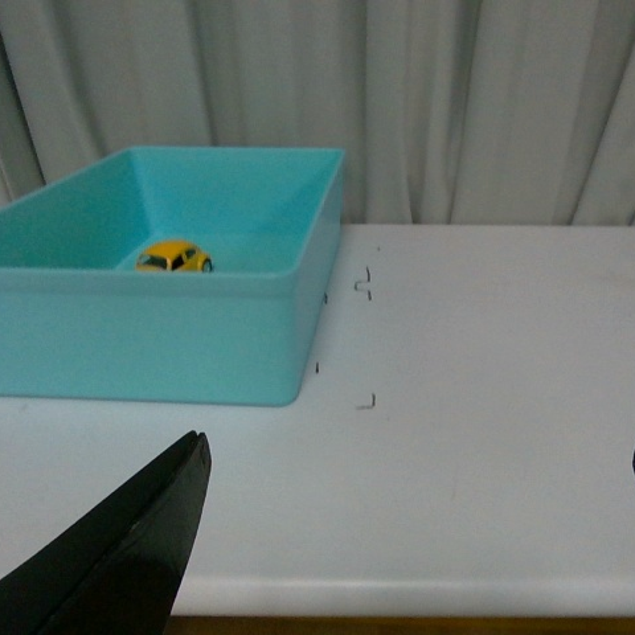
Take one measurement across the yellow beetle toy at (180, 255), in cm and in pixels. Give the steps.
Real size ≈ 6.7 cm
Opposite edges: (139, 255), (209, 255)
Size in pixels = 209 - 139 = 70 px
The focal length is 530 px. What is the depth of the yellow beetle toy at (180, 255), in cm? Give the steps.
Depth = focal length * real size / size in pixels = 530 * 6.7 / 70 = 50.7 cm
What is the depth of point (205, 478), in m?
0.100
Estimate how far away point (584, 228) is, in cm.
65.0
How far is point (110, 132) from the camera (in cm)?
59.0
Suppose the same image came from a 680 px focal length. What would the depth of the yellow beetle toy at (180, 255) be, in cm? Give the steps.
Depth = focal length * real size / size in pixels = 680 * 6.7 / 70 = 65.1 cm
